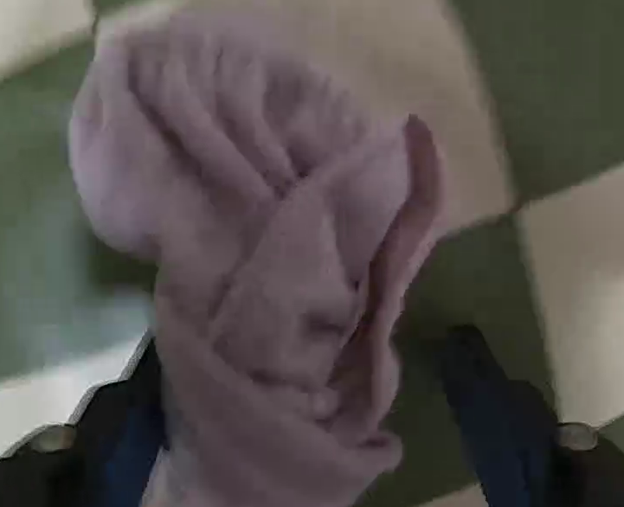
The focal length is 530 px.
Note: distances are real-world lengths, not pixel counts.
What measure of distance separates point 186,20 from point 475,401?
95mm

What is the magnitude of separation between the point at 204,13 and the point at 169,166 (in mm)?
36

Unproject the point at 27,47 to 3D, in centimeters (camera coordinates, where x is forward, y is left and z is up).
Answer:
(10.2, 6.6, 4.6)

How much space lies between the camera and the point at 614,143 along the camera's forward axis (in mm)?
113

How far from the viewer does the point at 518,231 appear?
0.382 ft

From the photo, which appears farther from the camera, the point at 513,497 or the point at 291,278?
the point at 291,278

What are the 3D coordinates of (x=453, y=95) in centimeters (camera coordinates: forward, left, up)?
(10.9, -3.1, 3.4)

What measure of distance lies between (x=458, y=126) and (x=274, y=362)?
63 millimetres

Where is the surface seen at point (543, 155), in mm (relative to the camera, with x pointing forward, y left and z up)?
(113, -53, 22)

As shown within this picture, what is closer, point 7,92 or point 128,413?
point 128,413

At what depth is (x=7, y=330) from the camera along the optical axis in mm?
117

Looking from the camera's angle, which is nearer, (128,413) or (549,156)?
(128,413)

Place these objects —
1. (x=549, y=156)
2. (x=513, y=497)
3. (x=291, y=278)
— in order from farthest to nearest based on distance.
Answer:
(x=549, y=156)
(x=291, y=278)
(x=513, y=497)

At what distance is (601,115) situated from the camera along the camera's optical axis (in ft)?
0.364

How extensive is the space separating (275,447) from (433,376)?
4.7 cm

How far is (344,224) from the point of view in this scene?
99 mm

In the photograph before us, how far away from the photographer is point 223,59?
0.094 m

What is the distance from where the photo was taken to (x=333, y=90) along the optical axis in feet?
0.331

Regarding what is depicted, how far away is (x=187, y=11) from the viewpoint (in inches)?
4.04

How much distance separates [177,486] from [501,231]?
3.60 inches

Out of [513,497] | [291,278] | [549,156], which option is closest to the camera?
[513,497]

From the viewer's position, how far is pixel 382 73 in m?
0.107
